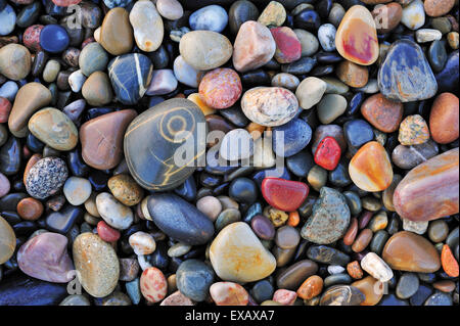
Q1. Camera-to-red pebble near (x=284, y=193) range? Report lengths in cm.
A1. About 46.6 centimeters

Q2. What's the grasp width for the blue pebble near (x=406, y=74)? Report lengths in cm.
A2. About 4.6 centimeters

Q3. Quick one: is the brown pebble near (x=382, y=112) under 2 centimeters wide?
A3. No

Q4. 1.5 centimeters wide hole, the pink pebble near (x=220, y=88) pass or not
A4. No

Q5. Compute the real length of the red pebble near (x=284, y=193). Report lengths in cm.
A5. About 3.4 centimeters

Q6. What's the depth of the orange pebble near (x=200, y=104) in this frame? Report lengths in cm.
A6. About 47.4 centimeters

